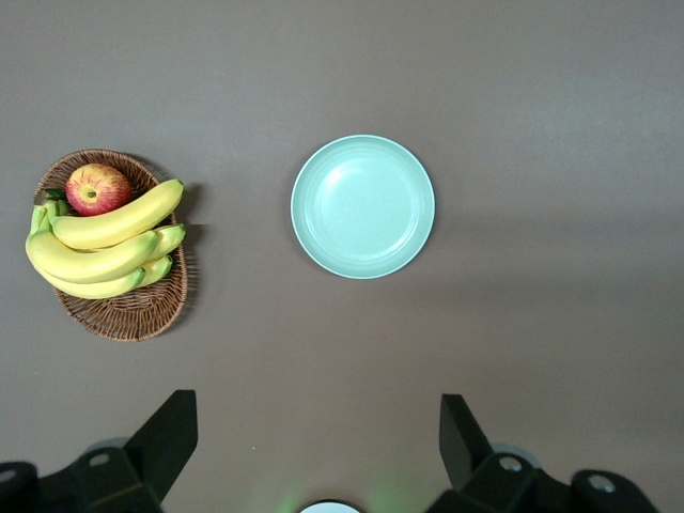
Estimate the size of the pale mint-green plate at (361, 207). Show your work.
Physical size: about 19.9 cm
Edge pixels: (362, 135), (362, 278)
Size in the image = 278 - 135 = 143 px
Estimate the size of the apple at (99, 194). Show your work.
Physical size: about 6.5 cm
Edge pixels: (89, 163), (105, 212)
Size in the image = sqrt((105 - 89)^2 + (212 - 163)^2) = 52 px
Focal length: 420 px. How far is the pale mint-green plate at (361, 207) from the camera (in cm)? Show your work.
Depth = focal length * physical size / size in the image = 420 * 19.9 / 143 = 58.4 cm
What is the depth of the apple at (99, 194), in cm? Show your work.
Depth = focal length * physical size / size in the image = 420 * 6.5 / 52 = 52.5 cm
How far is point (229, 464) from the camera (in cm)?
69.4
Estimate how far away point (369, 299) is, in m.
0.627
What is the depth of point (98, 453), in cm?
10.5
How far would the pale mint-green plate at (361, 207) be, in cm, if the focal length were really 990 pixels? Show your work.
Depth = focal length * physical size / size in the image = 990 * 19.9 / 143 = 137.8 cm
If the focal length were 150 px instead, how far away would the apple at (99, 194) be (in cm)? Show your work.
Depth = focal length * physical size / size in the image = 150 * 6.5 / 52 = 18.8 cm
